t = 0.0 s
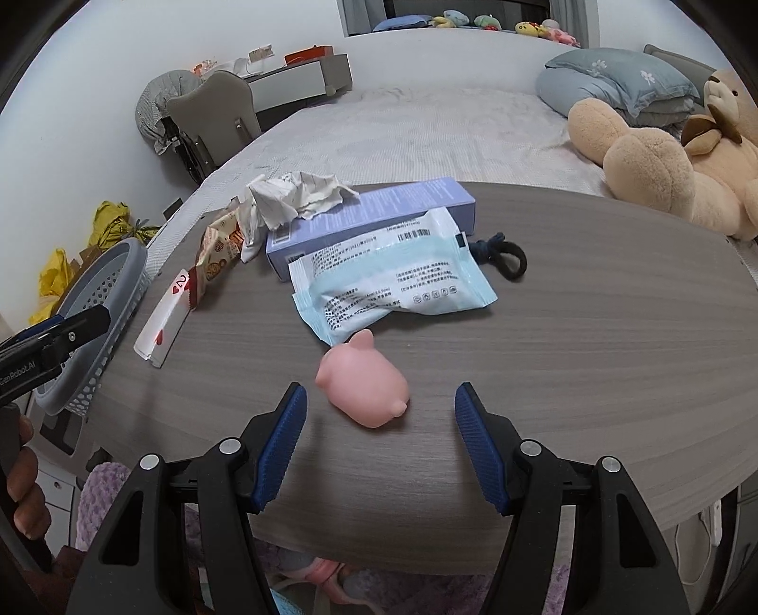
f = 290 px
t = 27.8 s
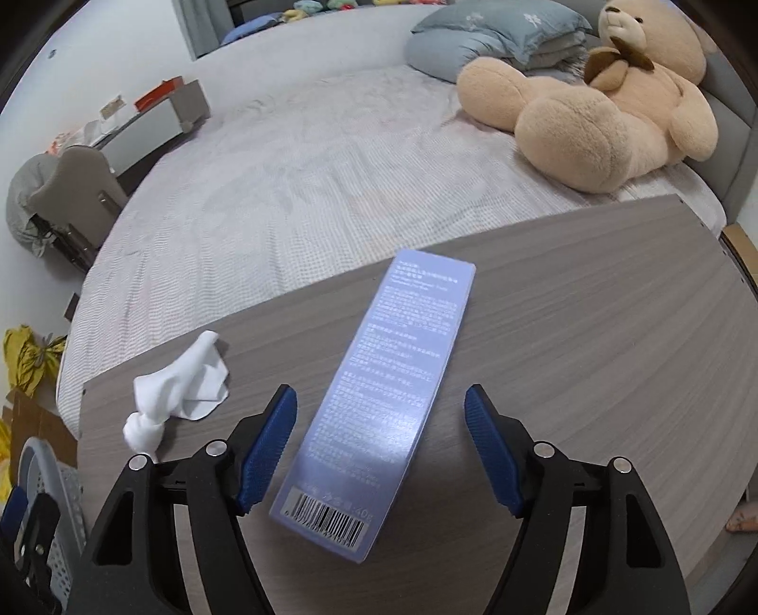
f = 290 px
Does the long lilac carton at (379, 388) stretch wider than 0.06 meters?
No
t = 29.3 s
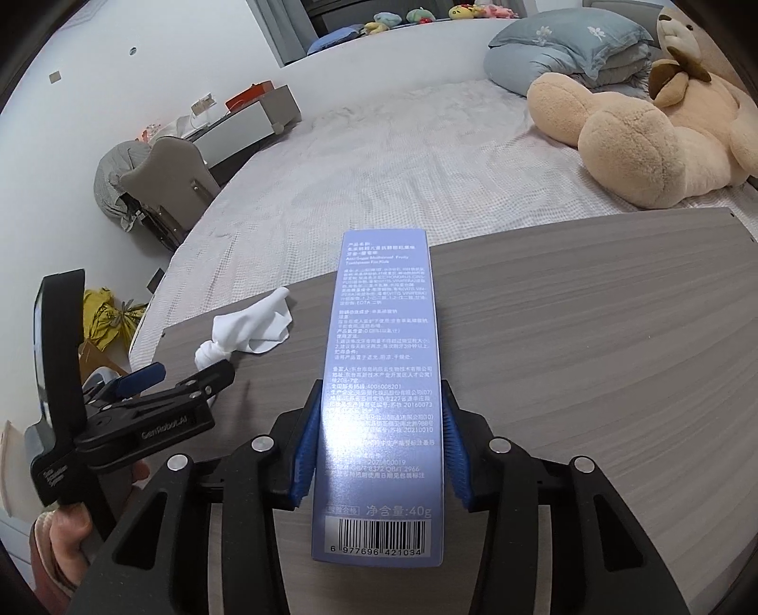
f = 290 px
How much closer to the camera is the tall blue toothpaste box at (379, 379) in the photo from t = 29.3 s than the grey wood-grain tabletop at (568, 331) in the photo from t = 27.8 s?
0.045 meters
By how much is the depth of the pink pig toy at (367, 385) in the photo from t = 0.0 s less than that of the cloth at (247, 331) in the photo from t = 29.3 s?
0.089 meters
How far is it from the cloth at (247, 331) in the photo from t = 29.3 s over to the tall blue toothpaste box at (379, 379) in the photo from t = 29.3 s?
0.149 meters
